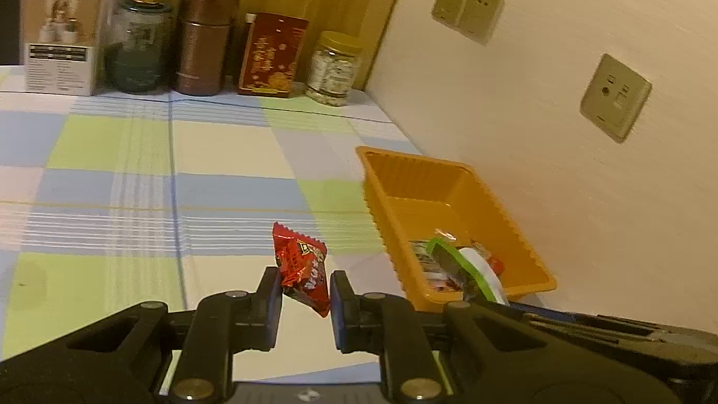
> Imagine arms parked at each side of the frame. Which arm, left or right, would need to stretch more to reach the brown canister near (207, 42)?
A: right
B: left
A
> Which fits the blank to make this false, closer to or farther from: 'the red candy wrapper near (300, 265) is ___ the camera than the brown canister near (207, 42)'?
A: closer to
B: farther from
B
> Pulling the white box near (64, 42) to centre it in the picture: is the leading edge its left or right side?
A: right
B: left
A
